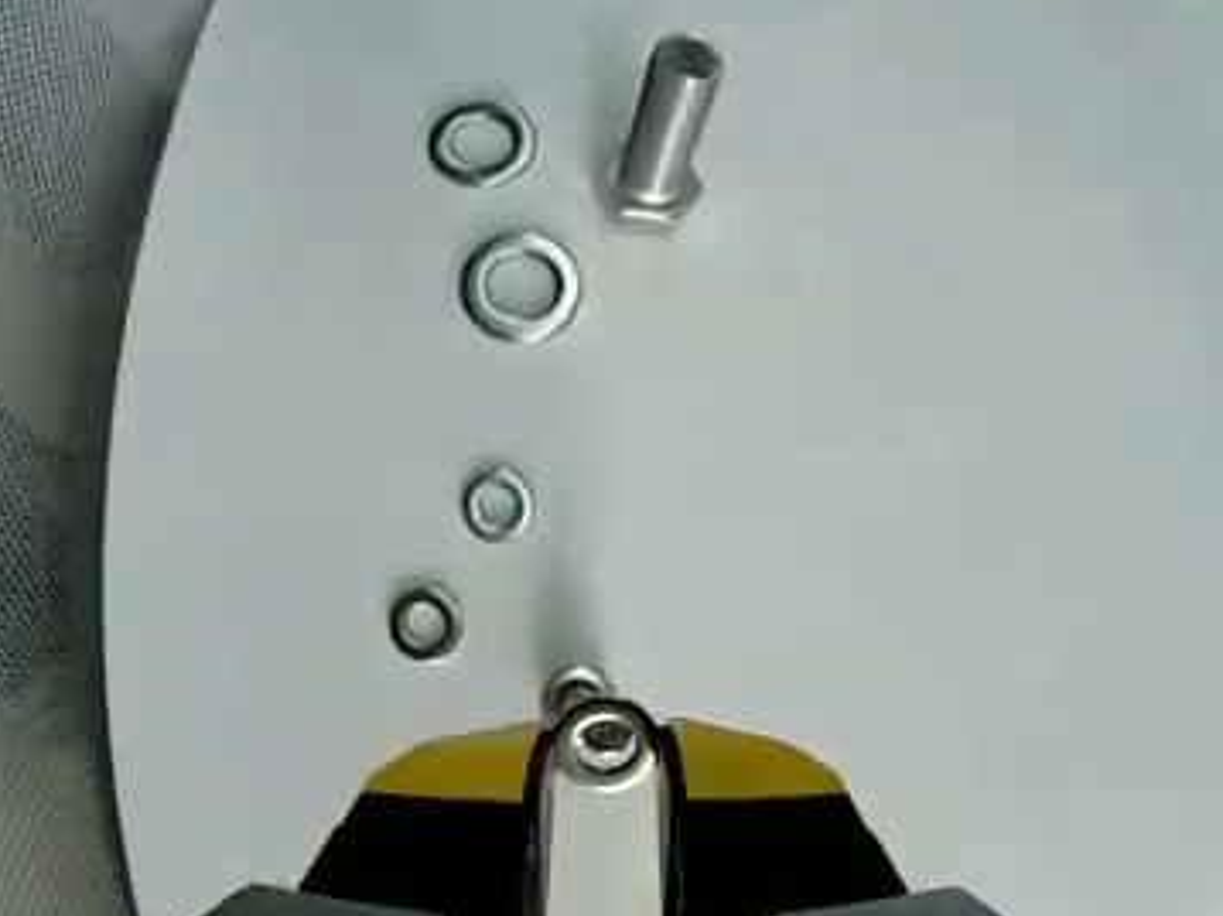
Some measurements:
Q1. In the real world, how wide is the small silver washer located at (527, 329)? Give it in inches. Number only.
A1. 1.4

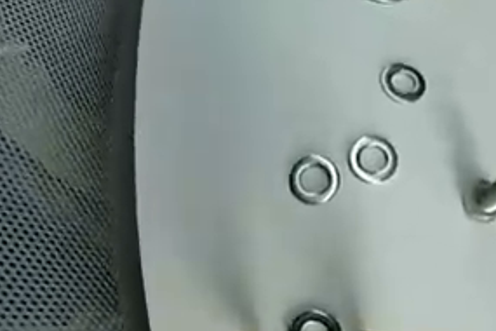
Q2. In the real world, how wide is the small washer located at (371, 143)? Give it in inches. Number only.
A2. 0.8

